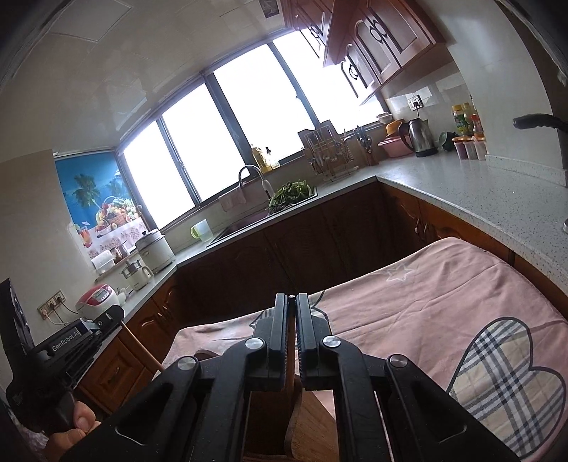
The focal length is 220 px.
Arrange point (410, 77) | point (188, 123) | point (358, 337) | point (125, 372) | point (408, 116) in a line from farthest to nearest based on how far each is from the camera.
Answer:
point (188, 123) > point (408, 116) > point (410, 77) > point (125, 372) > point (358, 337)

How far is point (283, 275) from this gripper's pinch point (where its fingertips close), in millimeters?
1257

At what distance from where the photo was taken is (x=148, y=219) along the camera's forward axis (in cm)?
208.1

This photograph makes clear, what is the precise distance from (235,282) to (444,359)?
1.348 meters

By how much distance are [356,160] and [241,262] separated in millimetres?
1055

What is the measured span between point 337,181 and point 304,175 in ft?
1.099

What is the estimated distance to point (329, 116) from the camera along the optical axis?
1.637 metres

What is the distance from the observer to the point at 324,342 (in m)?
0.077

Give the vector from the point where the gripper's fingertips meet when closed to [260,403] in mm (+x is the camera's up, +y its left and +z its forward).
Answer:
(-105, 26, 26)

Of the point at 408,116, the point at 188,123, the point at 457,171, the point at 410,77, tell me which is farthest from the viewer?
the point at 188,123

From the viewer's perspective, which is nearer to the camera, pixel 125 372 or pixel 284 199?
pixel 125 372

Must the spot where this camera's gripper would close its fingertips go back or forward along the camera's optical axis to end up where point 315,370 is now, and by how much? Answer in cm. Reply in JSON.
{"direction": "back", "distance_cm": 6.0}

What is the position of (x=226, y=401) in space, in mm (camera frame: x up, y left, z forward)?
(-45, 18, 48)

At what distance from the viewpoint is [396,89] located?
1.106 metres

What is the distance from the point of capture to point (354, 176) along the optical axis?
1.298 m

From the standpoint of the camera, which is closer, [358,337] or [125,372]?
[358,337]

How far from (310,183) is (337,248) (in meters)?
0.613

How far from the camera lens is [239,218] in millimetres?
1802

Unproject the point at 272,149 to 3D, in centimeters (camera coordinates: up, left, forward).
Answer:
(80.8, 14.4, 175.5)

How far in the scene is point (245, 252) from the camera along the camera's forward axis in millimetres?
1329

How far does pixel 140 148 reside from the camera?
1.844 m

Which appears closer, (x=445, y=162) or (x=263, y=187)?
(x=445, y=162)

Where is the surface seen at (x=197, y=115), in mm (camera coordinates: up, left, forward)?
(1234, 884, 1715)

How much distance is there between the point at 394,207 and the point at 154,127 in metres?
2.336

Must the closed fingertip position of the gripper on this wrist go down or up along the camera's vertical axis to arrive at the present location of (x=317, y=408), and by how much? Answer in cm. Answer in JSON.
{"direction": "down", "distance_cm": 10.9}

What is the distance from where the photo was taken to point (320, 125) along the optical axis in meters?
1.438

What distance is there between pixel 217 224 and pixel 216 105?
1.132 meters
